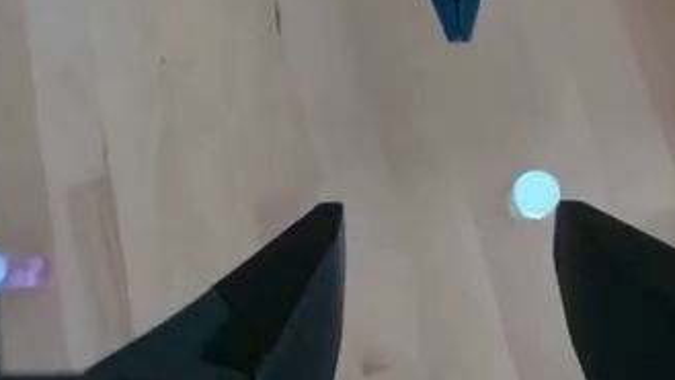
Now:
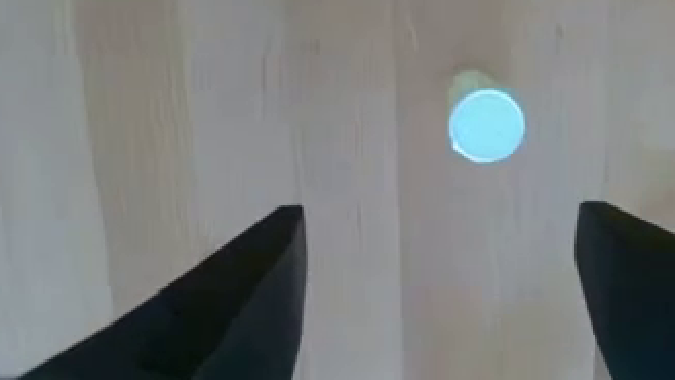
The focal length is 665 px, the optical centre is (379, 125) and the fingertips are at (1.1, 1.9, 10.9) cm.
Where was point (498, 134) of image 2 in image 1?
[542, 199]
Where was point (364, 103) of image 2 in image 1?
[453, 226]
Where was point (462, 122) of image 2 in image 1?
[521, 194]
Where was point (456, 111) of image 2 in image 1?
[515, 189]
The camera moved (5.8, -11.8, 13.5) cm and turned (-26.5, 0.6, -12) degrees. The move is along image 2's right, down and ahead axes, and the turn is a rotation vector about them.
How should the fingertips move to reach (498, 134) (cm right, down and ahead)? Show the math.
Match in image 1: (542, 199)
Lens distortion: small
Corrected for the turn = (542, 199) rotated by (26.5, -0.6, 12) degrees = (556, -82)
Parallax in y = -82 - 134 = -216 px
Pixels from centre = -82 - 125 = -207 px
Depth = (focal length * move down - pixels from centre * move ahead) / parallax = (665 * (-11.8) - (-207) * 13.5) / (-216) = (-7847 - (-2794.5)) / (-216) = -5052.5 / (-216) = 23.4 cm
Right of the camera = (x - centre x) * depth / focal length = (498 - 379) * 23.4 / 665 = 4.2 cm
Down from the camera = (y - centre y) * depth / focal length = (134 - 125) * 23.4 / 665 = 0.3 cm
From the fingertips = (right, down, depth) - fingertips = (4.2, 0.3, 23.4) - (1.1, 1.9, 10.9) = (3.1, -1.6, 12.5) cm
Is that point where the fingertips would close? no
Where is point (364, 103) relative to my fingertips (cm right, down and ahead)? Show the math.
Match in image 1: (453, 226)
Lens distortion: small
Corrected for the turn = (453, 226) rotated by (26.5, -0.6, 12) degrees = (458, -74)
Parallax in y = -74 - 103 = -177 px
Pixels from centre = -74 - 125 = -199 px
Depth = (focal length * move down - pixels from centre * move ahead) / parallax = (665 * (-11.8) - (-199) * 13.5) / (-177) = (-7847 - (-2686.5)) / (-177) = -5160.5 / (-177) = 29.2 cm
Right of the camera = (x - centre x) * depth / focal length = (364 - 379) * 29.2 / 665 = -0.7 cm
Down from the camera = (y - centre y) * depth / focal length = (103 - 125) * 29.2 / 665 = -1.0 cm
From the fingertips = (right, down, depth) - fingertips = (-0.7, -1.0, 29.2) - (1.1, 1.9, 10.9) = (-1.8, -2.9, 18.3) cm
Is that point where the fingertips would close? no
